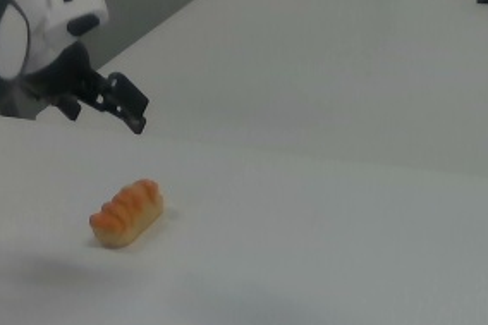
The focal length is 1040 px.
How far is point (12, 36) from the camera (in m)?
0.960
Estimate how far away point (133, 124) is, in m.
1.203
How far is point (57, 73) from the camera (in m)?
1.093
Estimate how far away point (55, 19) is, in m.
1.043
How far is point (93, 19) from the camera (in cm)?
106.0
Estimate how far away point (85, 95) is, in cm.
115.3
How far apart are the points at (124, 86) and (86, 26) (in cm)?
9.4
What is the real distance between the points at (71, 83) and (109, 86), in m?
0.039
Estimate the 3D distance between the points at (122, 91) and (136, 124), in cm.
7.1
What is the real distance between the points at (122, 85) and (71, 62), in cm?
6.2
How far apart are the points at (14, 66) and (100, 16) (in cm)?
13.0
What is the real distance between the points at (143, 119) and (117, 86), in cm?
8.4
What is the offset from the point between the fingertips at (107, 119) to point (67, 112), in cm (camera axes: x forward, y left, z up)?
-0.2, 4.6, 0.8
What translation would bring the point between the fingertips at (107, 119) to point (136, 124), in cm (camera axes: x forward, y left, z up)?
-3.7, -4.2, -0.9
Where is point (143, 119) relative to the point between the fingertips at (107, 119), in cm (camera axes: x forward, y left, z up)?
-3.1, -4.9, -0.3
